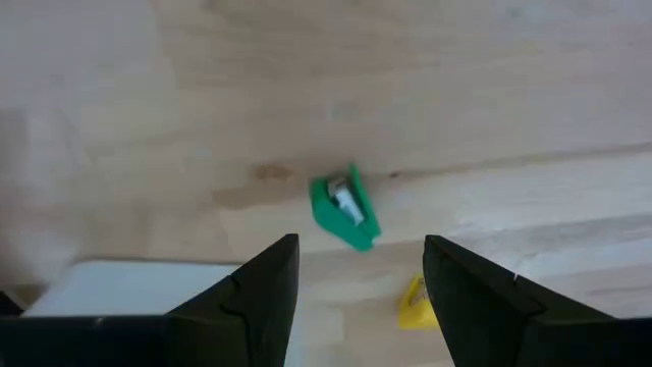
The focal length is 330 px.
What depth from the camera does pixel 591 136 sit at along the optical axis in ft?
0.488

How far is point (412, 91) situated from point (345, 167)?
0.142 ft

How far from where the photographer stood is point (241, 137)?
0.139m

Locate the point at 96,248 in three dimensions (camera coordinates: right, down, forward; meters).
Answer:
(-0.122, 0.032, 0.171)

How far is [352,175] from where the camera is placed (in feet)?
0.501

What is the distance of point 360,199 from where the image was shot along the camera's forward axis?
15.4 cm

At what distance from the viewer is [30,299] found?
0.630 feet

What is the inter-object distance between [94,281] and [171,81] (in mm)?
104

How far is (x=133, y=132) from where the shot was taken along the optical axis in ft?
0.441

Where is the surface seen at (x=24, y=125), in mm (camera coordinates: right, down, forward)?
(-121, -24, 130)

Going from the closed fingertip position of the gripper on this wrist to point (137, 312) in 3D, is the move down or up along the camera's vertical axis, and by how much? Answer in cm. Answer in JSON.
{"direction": "down", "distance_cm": 3.6}

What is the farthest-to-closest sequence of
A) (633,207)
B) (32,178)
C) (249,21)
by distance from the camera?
(633,207)
(32,178)
(249,21)

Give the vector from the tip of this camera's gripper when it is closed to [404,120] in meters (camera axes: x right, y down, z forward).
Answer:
(0.022, -0.047, 0.029)

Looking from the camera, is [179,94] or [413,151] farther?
[413,151]

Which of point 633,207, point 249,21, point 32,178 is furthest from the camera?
point 633,207

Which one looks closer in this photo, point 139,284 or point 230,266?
point 139,284

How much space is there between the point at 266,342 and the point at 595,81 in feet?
0.517

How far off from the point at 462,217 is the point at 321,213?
0.077m

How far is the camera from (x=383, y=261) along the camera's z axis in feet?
0.625

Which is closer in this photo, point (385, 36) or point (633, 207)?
point (385, 36)

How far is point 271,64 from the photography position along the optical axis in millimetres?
122

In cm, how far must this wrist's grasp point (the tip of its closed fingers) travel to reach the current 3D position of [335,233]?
5.1

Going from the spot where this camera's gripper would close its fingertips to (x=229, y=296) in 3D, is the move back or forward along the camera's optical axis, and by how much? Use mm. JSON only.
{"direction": "back", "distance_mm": 44}

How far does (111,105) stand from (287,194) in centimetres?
8.0

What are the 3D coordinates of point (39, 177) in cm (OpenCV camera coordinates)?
(-12.8, -0.4, 14.4)

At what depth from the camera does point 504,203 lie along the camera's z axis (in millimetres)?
170

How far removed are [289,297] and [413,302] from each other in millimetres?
137
